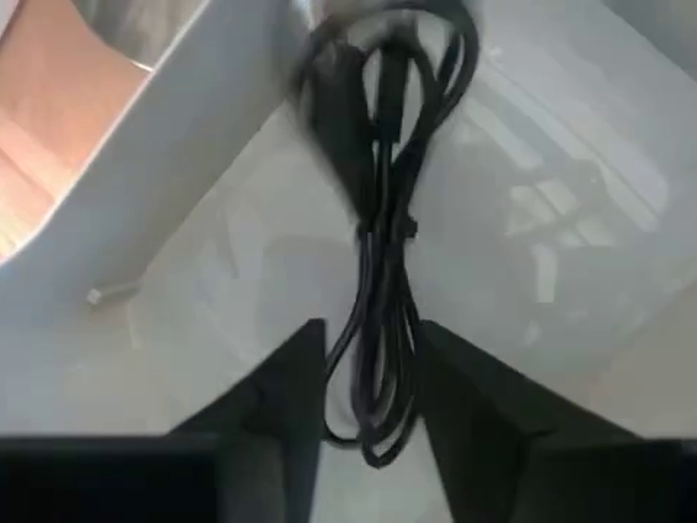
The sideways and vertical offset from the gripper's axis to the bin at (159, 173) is 55 millimeters left and 33 millimeters up.
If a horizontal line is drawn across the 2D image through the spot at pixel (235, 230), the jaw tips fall below it.
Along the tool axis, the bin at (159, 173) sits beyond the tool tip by 27 millimeters.
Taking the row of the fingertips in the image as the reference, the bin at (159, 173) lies above it.
